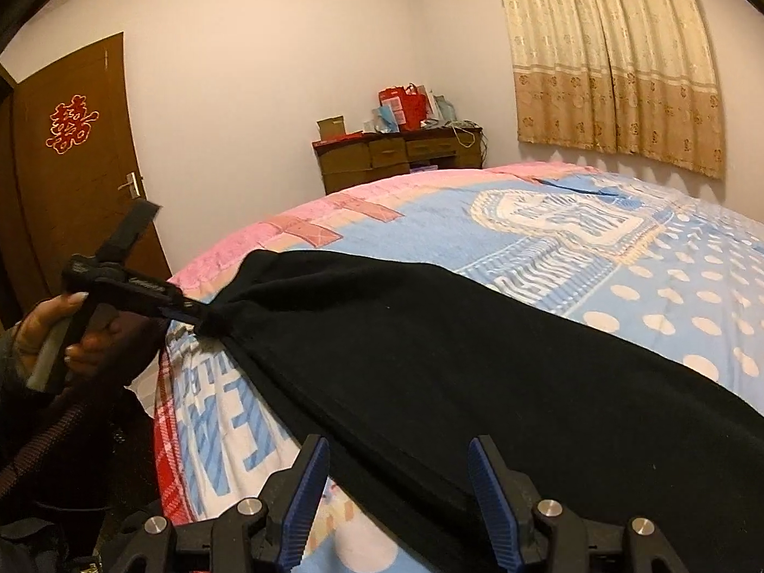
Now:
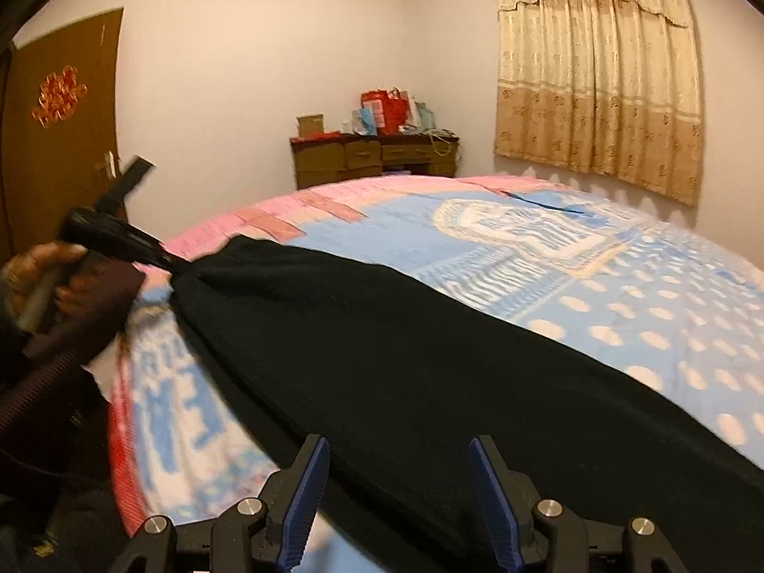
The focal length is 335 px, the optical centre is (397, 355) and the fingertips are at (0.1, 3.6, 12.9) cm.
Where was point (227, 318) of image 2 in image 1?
[272, 330]
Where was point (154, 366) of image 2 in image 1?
[197, 383]
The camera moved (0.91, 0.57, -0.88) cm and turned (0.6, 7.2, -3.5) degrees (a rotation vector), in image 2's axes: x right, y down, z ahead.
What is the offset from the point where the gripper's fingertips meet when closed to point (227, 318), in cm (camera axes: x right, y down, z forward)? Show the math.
Match in image 1: (272, 330)
Lens distortion: too large to triangulate
Depth by eye ≈ 25.8 cm
Right of the camera ≈ -14.5 cm
Down from the camera ≈ -3.2 cm
Offset = (right, down, depth) − fingertips = (-14.5, -3.2, 25.8) − (0.1, 3.6, 12.9) = (-14.6, -6.8, 12.9) cm
Between the fingers? no
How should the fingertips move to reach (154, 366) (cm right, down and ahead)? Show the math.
Match in image 1: (197, 383)
Lens distortion: too large to triangulate
Depth by eye ≈ 24.1 cm
Right of the camera ≈ -21.7 cm
Down from the camera ≈ 1.0 cm
Offset = (right, down, depth) − fingertips = (-21.7, 1.0, 24.1) − (0.1, 3.6, 12.9) = (-21.8, -2.6, 11.2) cm
Between the fingers? no
